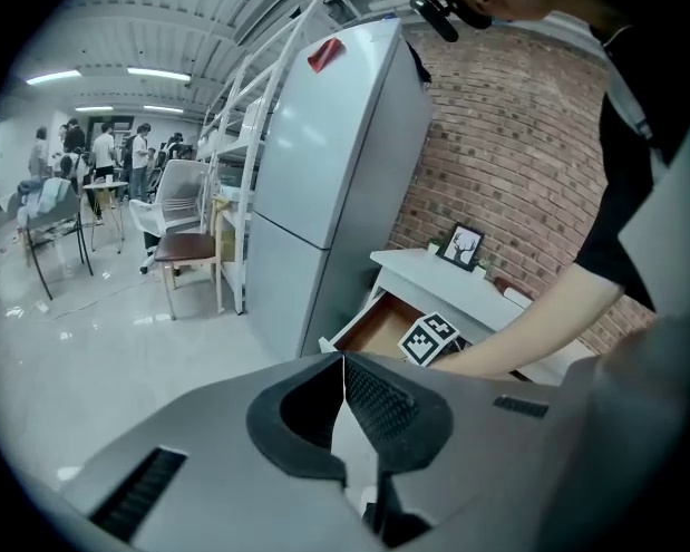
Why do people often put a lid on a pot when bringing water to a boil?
A lid traps heat and steam, so the water boils faster.
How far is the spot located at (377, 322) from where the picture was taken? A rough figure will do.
0.54 m
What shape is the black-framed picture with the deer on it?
The framed picture is rectangular.
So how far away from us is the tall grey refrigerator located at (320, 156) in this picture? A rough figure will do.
0.44 m
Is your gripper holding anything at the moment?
No, I can't see anything held in my gripper.
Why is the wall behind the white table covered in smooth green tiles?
It isn't tiled in green; that wall is reddish-brown brick.
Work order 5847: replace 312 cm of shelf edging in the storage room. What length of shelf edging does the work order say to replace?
312 cm
